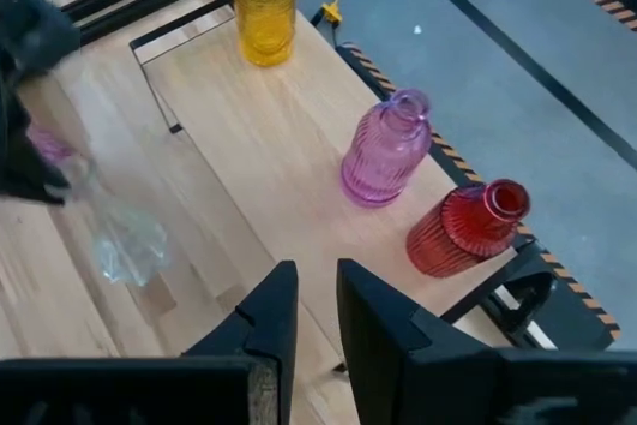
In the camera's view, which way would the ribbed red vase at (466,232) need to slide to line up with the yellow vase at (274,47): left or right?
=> left
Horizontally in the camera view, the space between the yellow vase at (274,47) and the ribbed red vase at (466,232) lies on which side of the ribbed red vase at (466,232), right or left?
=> left
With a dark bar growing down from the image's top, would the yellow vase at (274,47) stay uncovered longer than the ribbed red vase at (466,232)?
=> no
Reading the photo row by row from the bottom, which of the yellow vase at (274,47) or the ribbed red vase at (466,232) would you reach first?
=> the ribbed red vase
